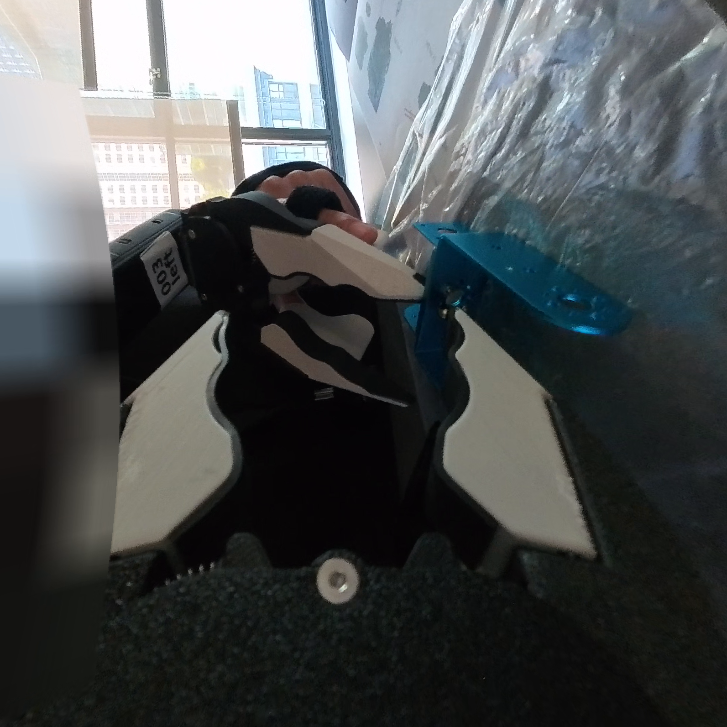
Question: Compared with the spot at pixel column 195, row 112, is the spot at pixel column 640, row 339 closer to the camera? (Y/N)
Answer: Y

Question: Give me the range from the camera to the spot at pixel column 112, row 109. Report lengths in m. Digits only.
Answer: 1.513

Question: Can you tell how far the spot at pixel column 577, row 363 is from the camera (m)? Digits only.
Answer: 0.115

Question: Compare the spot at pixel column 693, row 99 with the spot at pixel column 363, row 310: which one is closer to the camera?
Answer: spot at pixel column 693, row 99

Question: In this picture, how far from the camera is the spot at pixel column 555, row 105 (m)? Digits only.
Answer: 0.110

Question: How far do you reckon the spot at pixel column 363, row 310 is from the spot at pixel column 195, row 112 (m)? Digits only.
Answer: 1.880

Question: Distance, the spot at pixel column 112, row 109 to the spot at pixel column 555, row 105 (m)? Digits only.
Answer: 2.116

